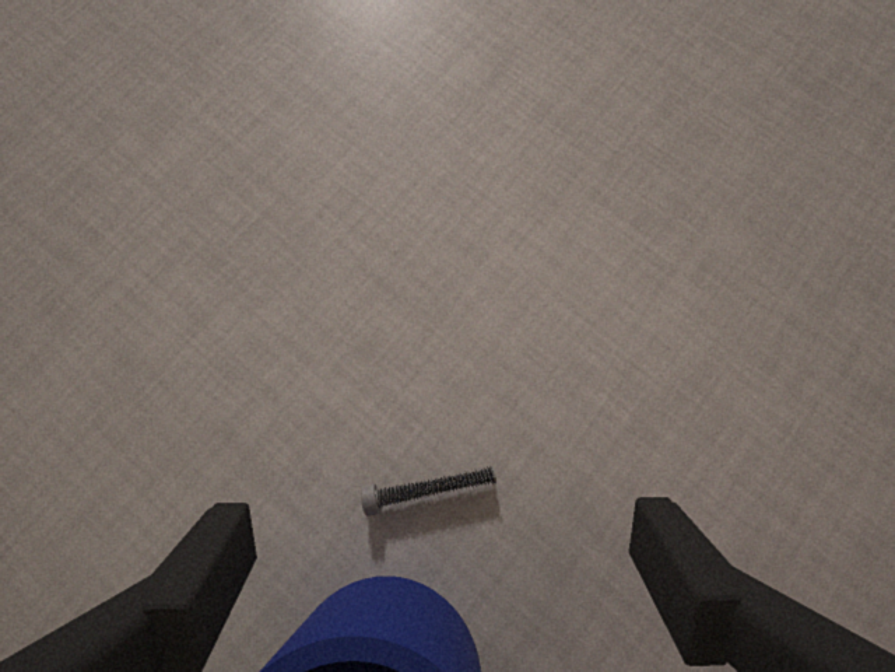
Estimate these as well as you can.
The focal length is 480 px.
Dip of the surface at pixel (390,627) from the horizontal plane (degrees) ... 90
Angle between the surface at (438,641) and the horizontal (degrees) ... 90
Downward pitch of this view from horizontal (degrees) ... 76
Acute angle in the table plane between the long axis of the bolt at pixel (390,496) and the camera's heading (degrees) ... 79
